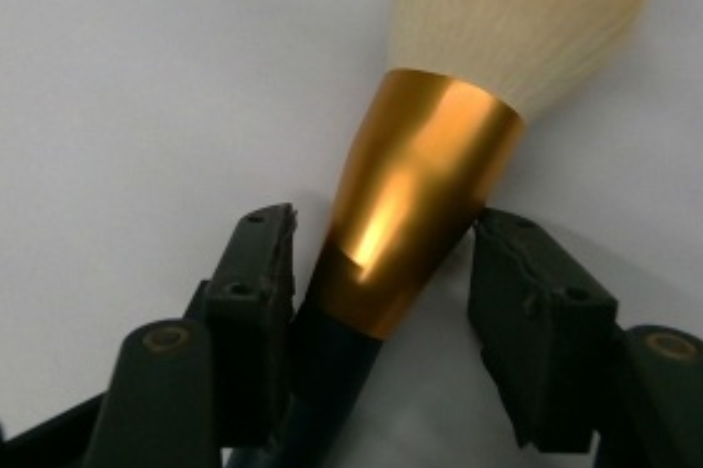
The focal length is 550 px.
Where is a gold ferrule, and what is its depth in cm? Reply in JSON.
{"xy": [439, 136], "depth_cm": 8.1}
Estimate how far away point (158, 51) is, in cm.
13.1
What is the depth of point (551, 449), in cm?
7.1
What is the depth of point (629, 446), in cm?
6.3
